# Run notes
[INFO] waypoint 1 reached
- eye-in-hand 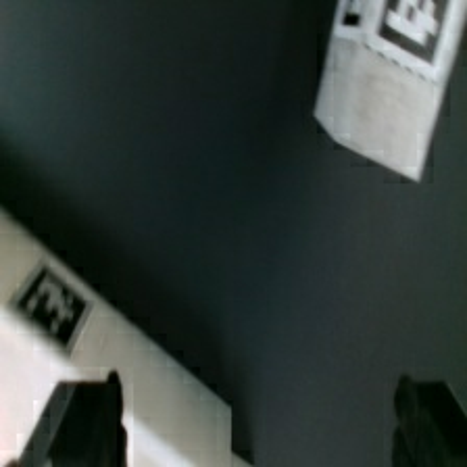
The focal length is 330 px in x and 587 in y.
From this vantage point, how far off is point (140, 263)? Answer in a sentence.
I'd estimate 148 mm.
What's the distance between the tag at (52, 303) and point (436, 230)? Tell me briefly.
About 166 mm, straight-line.
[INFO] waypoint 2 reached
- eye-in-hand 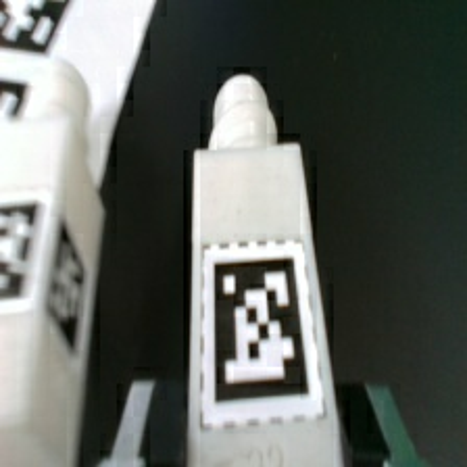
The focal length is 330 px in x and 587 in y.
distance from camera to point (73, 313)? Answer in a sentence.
The camera is 107 mm from point (73, 313).
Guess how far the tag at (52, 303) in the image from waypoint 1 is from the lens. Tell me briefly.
132 mm from the camera.
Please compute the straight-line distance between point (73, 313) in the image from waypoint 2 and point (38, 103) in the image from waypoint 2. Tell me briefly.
50 mm or so.
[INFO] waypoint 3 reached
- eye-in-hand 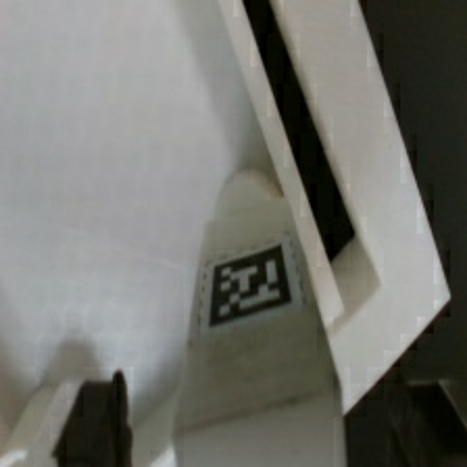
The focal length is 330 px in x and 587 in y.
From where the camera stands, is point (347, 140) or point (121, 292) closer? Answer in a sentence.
Point (347, 140) is the nearer one.
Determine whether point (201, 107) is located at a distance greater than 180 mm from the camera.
Nope
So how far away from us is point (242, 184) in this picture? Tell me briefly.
Maybe 131 mm.
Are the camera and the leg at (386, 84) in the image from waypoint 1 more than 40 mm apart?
Yep
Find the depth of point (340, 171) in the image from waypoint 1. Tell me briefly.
143 mm from the camera.
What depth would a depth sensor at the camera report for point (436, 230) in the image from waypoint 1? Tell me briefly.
About 150 mm.
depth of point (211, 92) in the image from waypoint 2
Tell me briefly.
163 mm.
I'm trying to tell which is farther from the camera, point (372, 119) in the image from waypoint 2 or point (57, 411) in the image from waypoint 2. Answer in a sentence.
That would be point (372, 119) in the image from waypoint 2.
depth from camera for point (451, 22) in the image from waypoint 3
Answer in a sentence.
I'd say 131 mm.
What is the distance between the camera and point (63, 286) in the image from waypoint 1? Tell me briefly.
Roughly 140 mm.
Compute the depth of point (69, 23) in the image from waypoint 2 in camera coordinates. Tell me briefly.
185 mm or so.
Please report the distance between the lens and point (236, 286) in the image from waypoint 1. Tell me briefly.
Roughly 152 mm from the viewpoint.
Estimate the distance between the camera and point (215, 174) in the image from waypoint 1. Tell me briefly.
Around 142 mm.
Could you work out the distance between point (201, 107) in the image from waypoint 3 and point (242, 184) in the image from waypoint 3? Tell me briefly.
Best guess: 25 mm.
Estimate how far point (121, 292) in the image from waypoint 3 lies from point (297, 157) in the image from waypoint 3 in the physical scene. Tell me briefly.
Best guess: 85 mm.
